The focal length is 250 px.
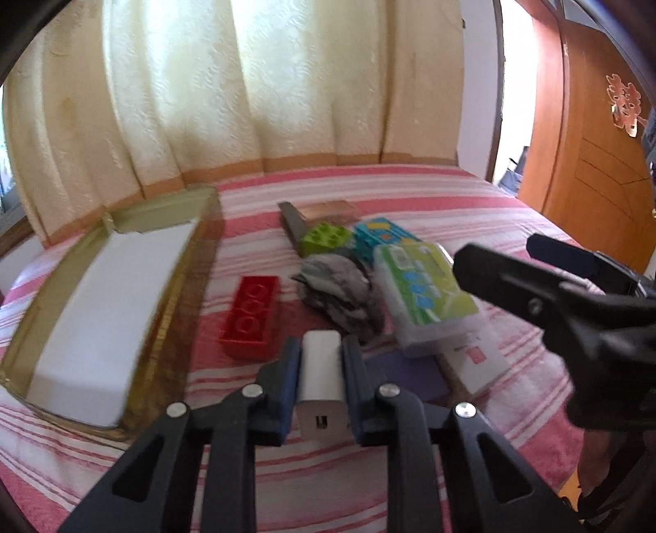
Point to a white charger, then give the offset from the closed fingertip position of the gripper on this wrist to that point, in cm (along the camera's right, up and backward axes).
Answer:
[321,377], offset (0.1, -0.4, 3.6)

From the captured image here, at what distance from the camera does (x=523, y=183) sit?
43.26 inches

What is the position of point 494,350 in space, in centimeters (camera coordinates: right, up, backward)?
(11.0, -4.4, -12.5)

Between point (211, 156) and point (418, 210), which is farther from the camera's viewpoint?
point (211, 156)

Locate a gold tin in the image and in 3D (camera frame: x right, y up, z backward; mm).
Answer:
(176,295), at (-95, -10, -146)

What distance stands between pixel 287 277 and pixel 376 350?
0.336 ft

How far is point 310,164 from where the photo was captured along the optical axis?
472 mm

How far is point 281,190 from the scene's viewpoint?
0.39 m

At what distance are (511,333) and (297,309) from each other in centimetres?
18.3

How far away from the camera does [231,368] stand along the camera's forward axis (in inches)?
5.94

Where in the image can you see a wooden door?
(595, 172)

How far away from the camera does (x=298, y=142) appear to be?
17.05 inches

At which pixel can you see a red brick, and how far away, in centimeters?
[252, 316], 16.1 centimeters

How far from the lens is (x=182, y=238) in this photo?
272mm

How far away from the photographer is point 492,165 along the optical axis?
0.68 metres

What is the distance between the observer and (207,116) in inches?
13.22

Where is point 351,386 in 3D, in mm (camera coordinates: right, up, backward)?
(11, -37, -82)

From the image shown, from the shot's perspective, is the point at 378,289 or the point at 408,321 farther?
the point at 378,289

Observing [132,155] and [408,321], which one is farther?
[132,155]

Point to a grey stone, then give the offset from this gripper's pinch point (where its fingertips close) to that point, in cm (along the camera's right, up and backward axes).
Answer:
[336,291], offset (1.0, 2.8, -1.5)

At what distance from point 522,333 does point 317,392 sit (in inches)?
7.50

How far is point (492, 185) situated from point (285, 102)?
0.51 metres
